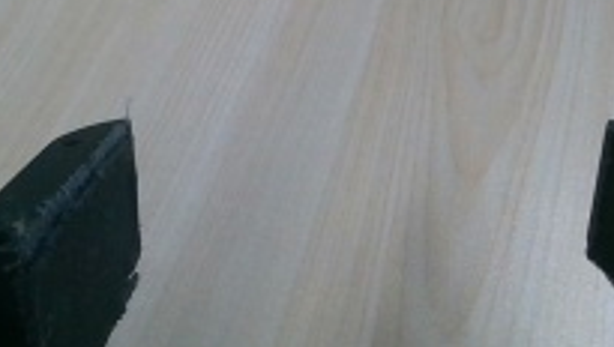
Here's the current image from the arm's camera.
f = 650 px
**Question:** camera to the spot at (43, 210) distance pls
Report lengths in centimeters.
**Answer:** 7.2 centimeters

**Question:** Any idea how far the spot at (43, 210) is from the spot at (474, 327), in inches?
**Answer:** 4.4 inches

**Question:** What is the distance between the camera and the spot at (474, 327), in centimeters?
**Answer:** 15.6 centimeters

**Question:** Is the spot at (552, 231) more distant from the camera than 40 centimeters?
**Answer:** no

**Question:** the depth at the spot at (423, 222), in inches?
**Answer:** 6.7 inches

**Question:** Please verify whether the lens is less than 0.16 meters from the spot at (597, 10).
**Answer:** no

